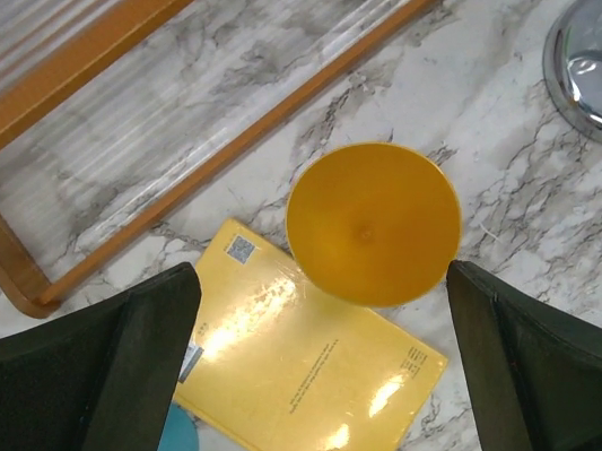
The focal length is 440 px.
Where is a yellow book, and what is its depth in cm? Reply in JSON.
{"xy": [306, 376], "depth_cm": 35.3}
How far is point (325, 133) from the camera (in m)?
0.387
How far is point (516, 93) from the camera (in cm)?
38.7
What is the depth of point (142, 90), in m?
0.392
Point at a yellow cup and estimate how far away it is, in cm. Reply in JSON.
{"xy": [374, 209], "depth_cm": 30.0}
